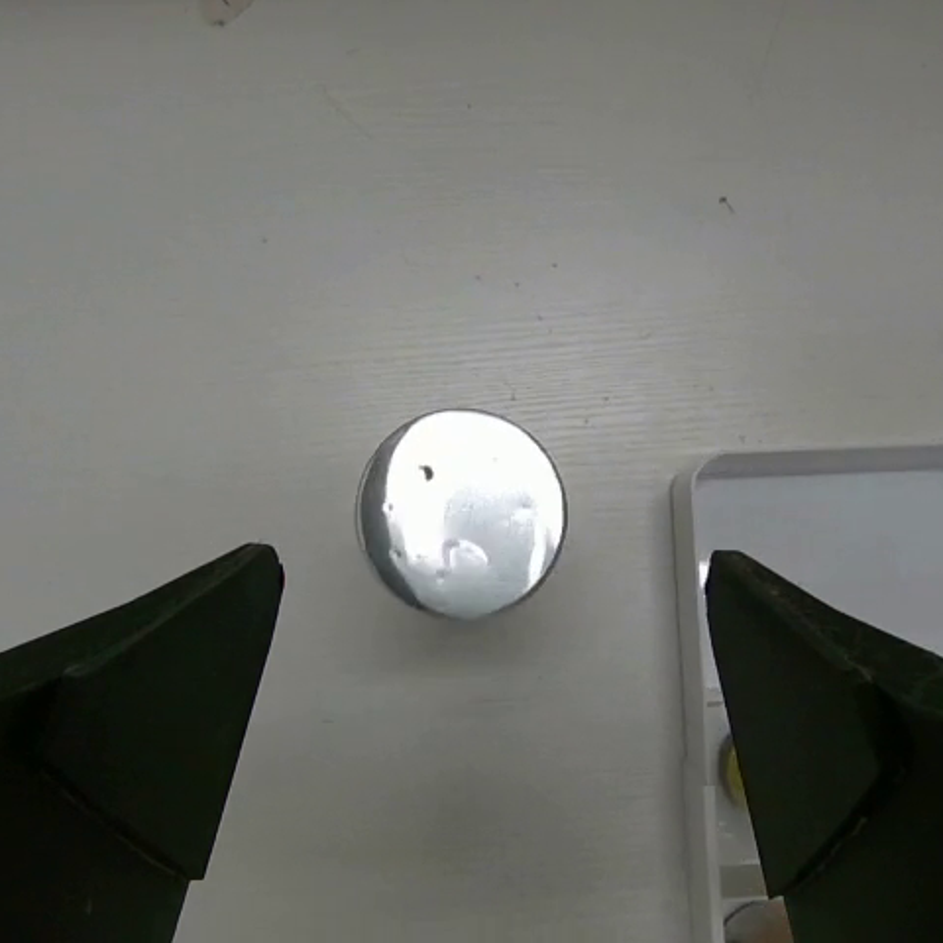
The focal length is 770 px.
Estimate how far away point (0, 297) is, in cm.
35.9
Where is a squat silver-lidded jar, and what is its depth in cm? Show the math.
Position in the image: (462, 496)
Edge pixels: (358, 514), (564, 514)
Apparent size = 564 - 358 = 206 px
Real size: about 5.5 cm
Depth = focal length * real size / apparent size = 770 * 5.5 / 206 = 20.6 cm
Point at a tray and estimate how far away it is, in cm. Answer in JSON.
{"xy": [938, 545], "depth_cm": 35.3}
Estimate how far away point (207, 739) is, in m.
0.12
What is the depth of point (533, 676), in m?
0.35
